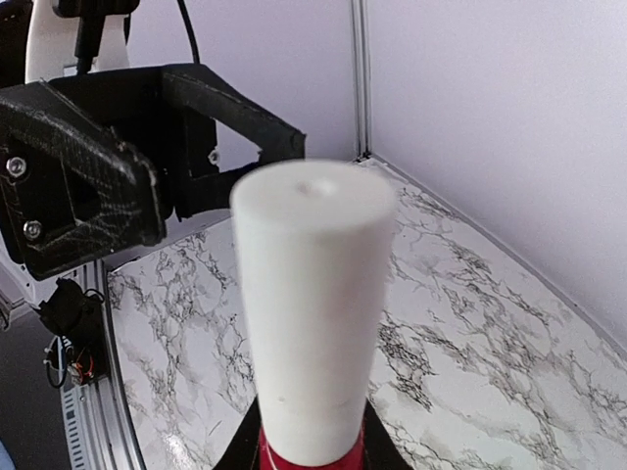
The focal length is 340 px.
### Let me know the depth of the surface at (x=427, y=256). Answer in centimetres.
59.0 cm or so.

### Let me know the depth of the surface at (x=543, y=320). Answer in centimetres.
45.2 cm or so.

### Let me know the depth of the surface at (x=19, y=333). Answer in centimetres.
53.8 cm or so.

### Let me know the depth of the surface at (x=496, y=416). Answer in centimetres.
36.2 cm or so.

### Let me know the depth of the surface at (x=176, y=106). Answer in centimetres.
12.1 cm or so.

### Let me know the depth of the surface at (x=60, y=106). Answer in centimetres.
6.9 cm or so.

